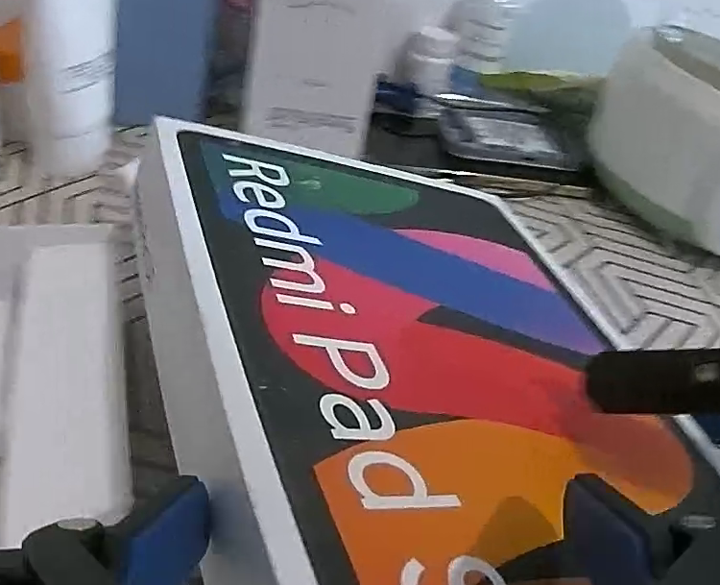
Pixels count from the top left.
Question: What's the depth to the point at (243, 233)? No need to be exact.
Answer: 18 cm

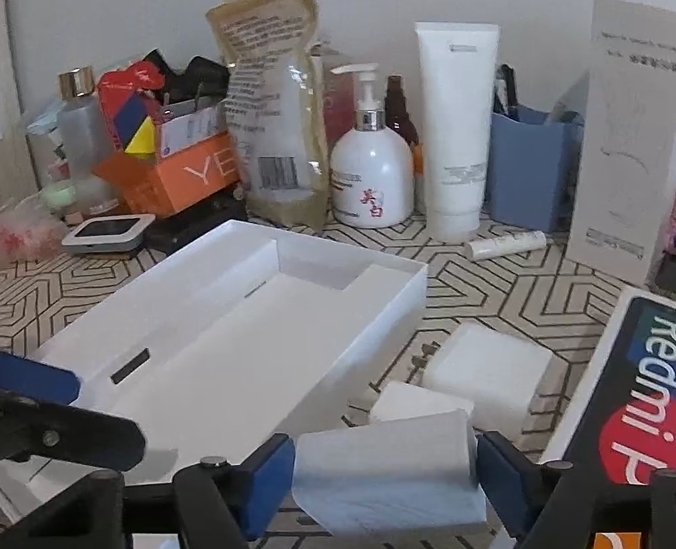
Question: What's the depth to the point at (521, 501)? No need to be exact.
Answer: 9 cm

